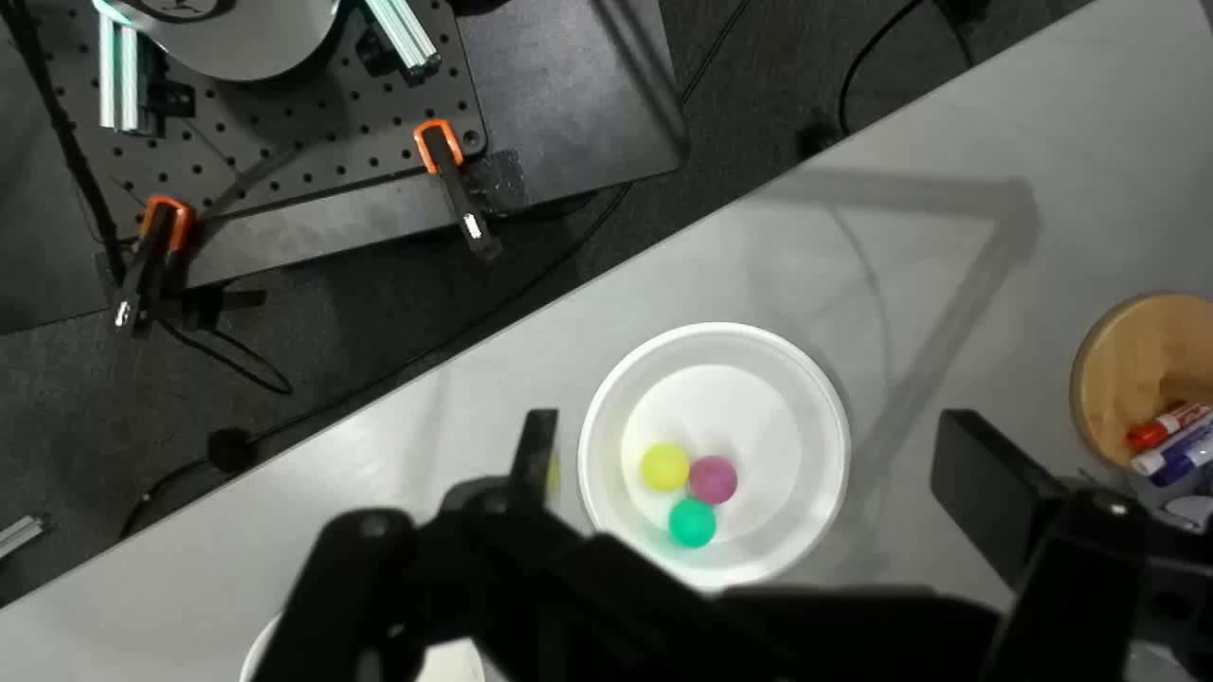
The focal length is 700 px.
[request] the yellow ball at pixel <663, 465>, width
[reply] approximately 0.039 meters
